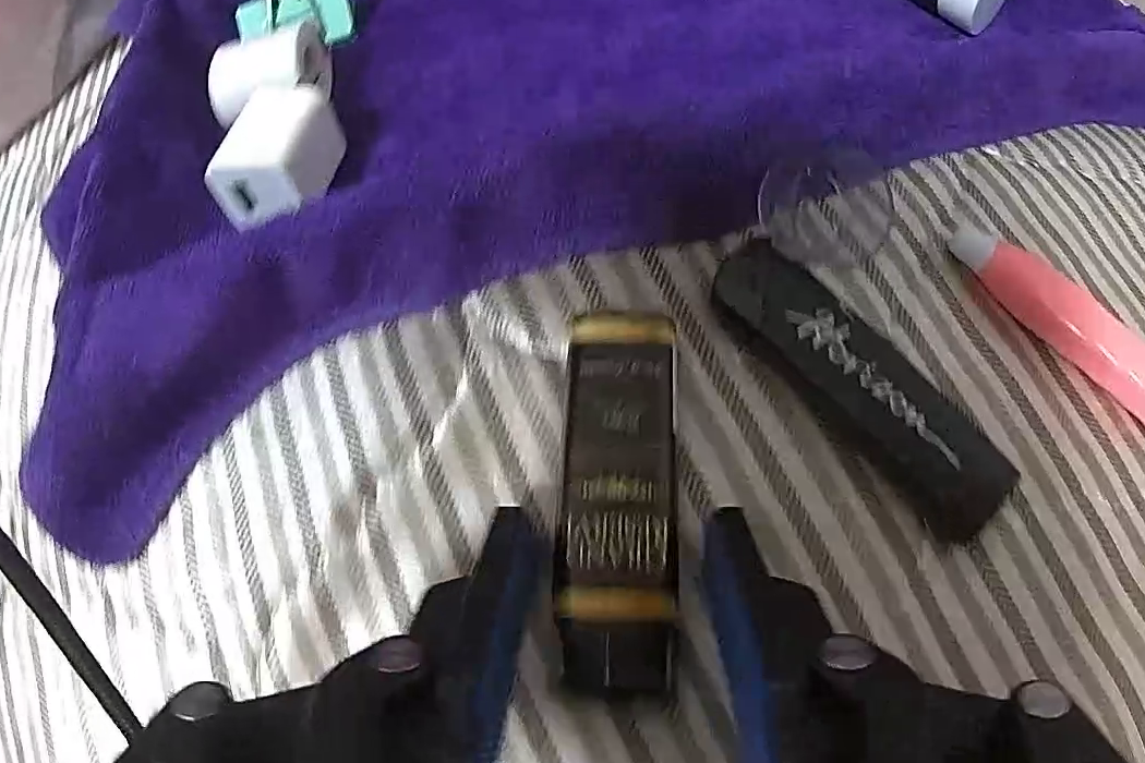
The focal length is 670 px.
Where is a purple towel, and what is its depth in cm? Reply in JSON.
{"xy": [576, 92], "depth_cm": 18.2}
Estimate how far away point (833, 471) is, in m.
0.133
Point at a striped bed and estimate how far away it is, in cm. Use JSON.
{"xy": [1121, 637], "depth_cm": 10.8}
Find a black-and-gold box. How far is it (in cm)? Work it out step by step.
Location: (619, 473)
Opposite edges: (558, 506), (677, 506)
Size in pixels = 677 - 558 = 119 px
Actual size ~ 2.2 cm
Depth = focal length * actual size / size in pixels = 670 * 2.2 / 119 = 12.4 cm
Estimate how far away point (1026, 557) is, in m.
0.121
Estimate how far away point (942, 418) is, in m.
0.126
